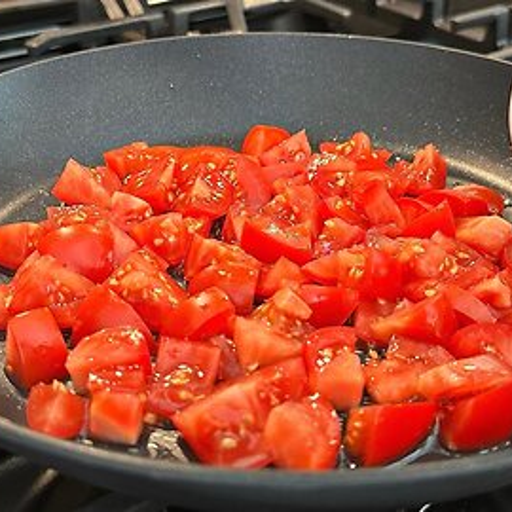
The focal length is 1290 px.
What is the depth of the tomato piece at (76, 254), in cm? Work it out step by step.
Endpoints: (41, 235), (112, 271)
Real size ≈ 2.4 cm
Size in the image = √((112 - 41)² + (271 - 235)²) = 80 px
Distance = focal length · real size / size in the image = 1290 · 2.4 / 80 = 38.7 cm
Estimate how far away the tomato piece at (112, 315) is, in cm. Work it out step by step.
Endpoints: (71, 337), (152, 337)
Real size ≈ 2.3 cm
Size in the image = 152 - 71 = 81 px
Distance = focal length · real size / size in the image = 1290 · 2.3 / 81 = 36.6 cm
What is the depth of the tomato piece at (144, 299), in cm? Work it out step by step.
Endpoints: (116, 271), (165, 322)
Real size ≈ 2.0 cm
Size in the image = √((165 - 116)² + (322 - 271)²) = 71 px
Distance = focal length · real size / size in the image = 1290 · 2.0 / 71 = 36.3 cm
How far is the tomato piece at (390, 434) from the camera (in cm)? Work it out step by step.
Endpoints: (344, 438), (431, 431)
Real size ≈ 2.2 cm
Size in the image = √((431 - 344)² + (438 - 431)²) = 87 px
Distance = focal length · real size / size in the image = 1290 · 2.2 / 87 = 32.6 cm
